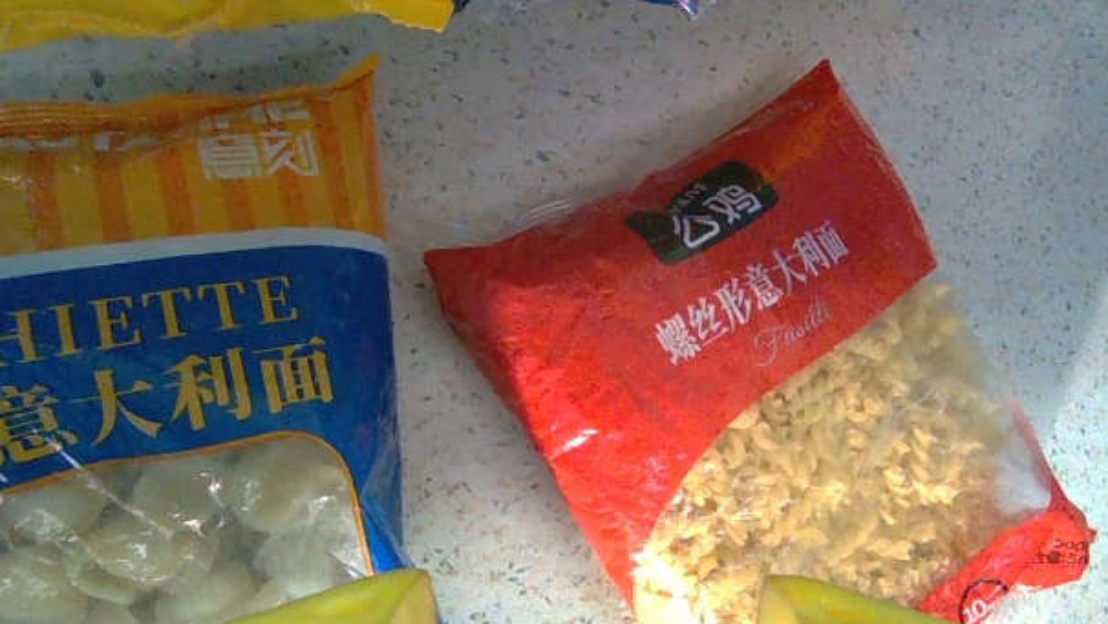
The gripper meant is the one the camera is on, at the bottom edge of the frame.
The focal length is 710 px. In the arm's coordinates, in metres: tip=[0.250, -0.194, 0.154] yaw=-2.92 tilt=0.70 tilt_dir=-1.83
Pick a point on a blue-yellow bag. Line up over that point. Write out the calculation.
Blue-yellow bag: pixel (183, 443)
Where the gripper would land: (434, 515)
Error right in the image ≈ -0.064 m
Error up in the image ≈ 0.022 m
Image right, in the arm's axes = (cos(yaw), sin(yaw)) = (cos(-2.92), sin(-2.92)) = (-0.976, -0.220)
Image up, in the arm's axes = (-sin(yaw), cos(yaw)) = (0.220, -0.976)
Move = error right × image right + error up × image up = -0.064 × (-0.976, -0.220) + 0.022 × (0.220, -0.976) = (0.067, -0.007) m
New position = tip + move = (0.250, -0.194) + (0.067, -0.007) = (0.317, -0.201) m
Length of the move = √(0.067² + (-0.007)²) = 0.067 m
Lined up before the move (within 0.02 m)? 0.067 ≥ 0.02, so no
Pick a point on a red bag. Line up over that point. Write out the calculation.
Red bag: pixel (730, 352)
Where the gripper would land: (434, 515)
Error right in the image ≈ 0.077 m
Error up in the image ≈ 0.049 m
Image right, in the arm's axes = (cos(yaw), sin(yaw)) = (cos(-2.92), sin(-2.92)) = (-0.976, -0.220)
Image up, in the arm's axes = (-sin(yaw), cos(yaw)) = (0.220, -0.976)
Move = error right × image right + error up × image up = 0.077 × (-0.976, -0.220) + 0.049 × (0.220, -0.976) = (-0.064, -0.065) m
New position = tip + move = (0.250, -0.194) + (-0.064, -0.065) = (0.186, -0.259) m
Length of the move = √((-0.064)² + (-0.065)²) = 0.091 m
Lined up before the move (within 0.02 m)? 0.091 ≥ 0.02, so no
